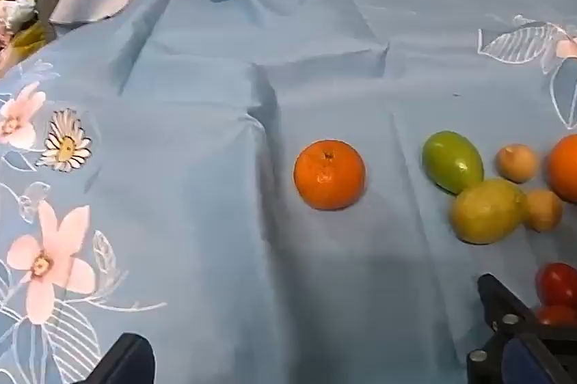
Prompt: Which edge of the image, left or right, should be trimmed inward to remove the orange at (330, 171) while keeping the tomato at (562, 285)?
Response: left

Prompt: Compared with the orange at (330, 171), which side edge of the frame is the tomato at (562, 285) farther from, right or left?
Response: left

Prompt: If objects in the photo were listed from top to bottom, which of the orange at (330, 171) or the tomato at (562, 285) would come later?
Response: the tomato

